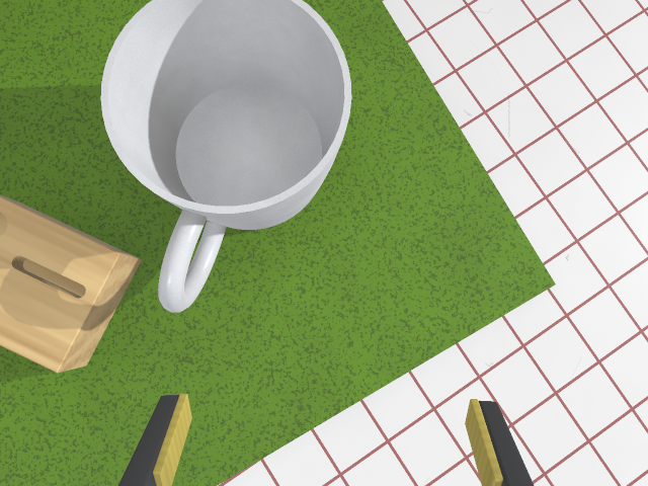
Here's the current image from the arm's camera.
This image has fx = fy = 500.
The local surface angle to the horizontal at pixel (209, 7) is 87°.
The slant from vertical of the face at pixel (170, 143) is 7°.
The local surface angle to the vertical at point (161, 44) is 4°.
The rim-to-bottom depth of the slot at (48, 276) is 1 centimetre.
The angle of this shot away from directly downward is 8°.
